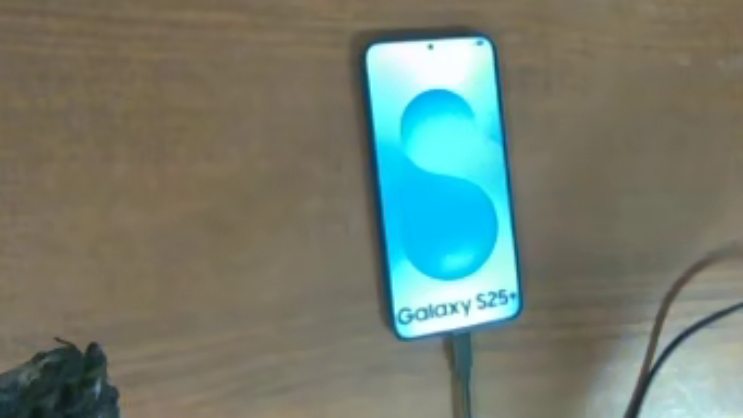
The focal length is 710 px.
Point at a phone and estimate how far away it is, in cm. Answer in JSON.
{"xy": [454, 290], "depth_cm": 38.2}
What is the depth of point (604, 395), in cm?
42.3
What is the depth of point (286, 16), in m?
0.36
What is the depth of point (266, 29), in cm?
36.0
